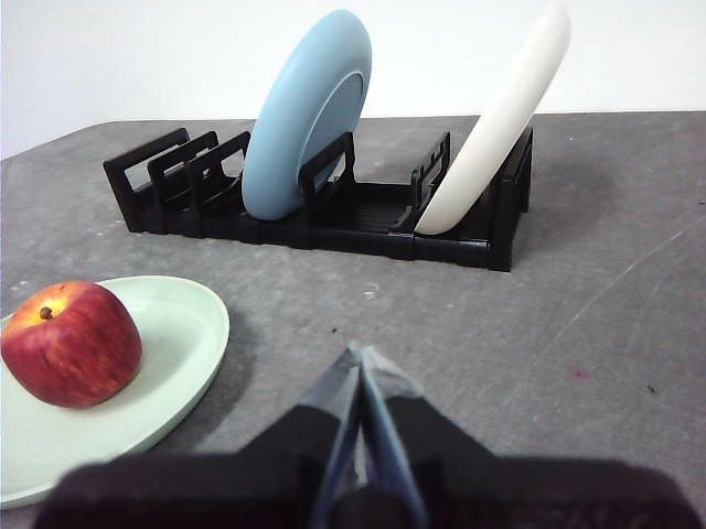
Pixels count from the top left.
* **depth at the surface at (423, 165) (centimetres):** 39.5
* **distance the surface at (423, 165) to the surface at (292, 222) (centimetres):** 13.2
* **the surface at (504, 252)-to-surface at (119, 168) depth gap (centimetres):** 11.2
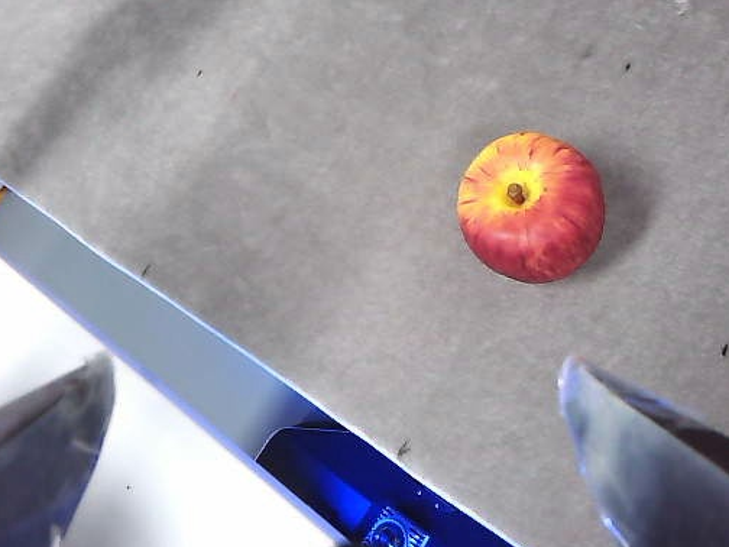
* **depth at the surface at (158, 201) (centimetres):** 46.4
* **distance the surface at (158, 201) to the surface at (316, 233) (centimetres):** 13.2
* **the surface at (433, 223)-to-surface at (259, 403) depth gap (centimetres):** 84.9
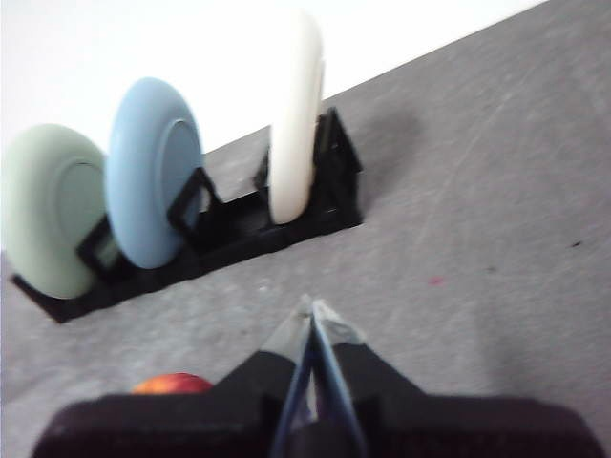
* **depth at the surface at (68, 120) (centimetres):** 80.8
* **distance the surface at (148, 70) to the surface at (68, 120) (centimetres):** 19.7
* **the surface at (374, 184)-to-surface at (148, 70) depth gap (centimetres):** 30.0
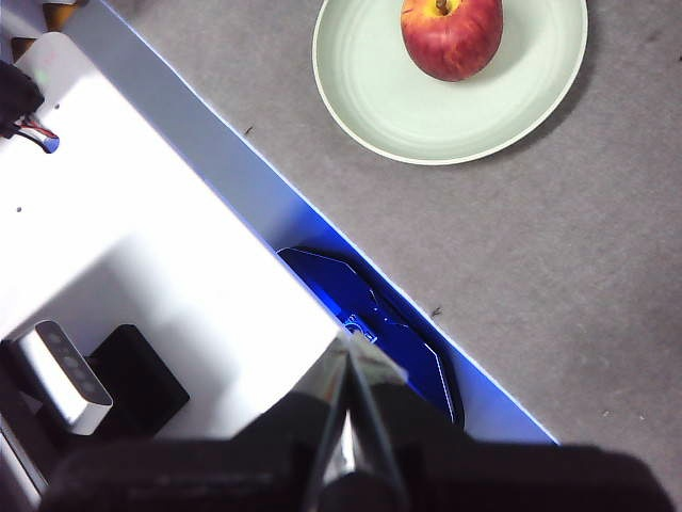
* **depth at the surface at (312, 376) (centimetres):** 10.3
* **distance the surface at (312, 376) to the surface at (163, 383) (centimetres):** 32.2
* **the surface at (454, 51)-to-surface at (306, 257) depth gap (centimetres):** 75.6
